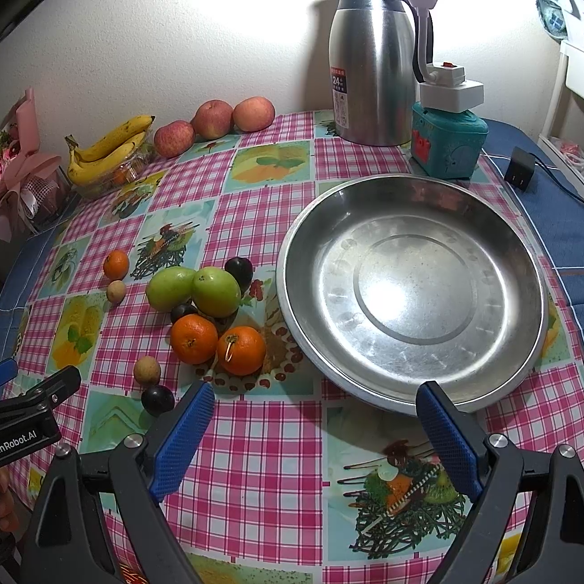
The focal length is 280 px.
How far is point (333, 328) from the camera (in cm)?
21.7
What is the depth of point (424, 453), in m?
0.16
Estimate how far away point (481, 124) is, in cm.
22.1
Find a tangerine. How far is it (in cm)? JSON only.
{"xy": [116, 266], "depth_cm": 26.0}
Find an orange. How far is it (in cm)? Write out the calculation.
Location: (241, 347)
Endpoints: (241, 326), (241, 376)
Span in the image = 376 − 326 = 50 px
Physical span ≈ 3.6 cm
Depth = focal length × physical span ÷ span in the image = 280 × 3.6 ÷ 50 = 20.2 cm
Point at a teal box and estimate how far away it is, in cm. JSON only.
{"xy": [448, 143], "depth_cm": 24.2}
